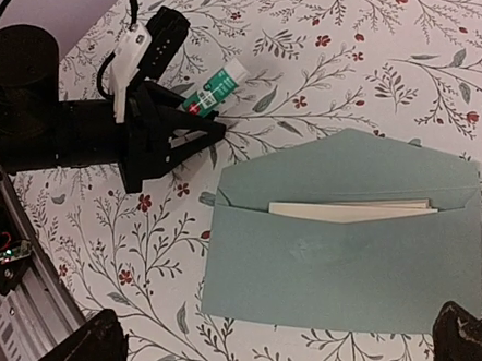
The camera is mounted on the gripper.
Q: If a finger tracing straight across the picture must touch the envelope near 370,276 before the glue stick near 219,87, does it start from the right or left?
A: right
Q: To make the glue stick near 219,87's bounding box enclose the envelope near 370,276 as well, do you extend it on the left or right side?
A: right
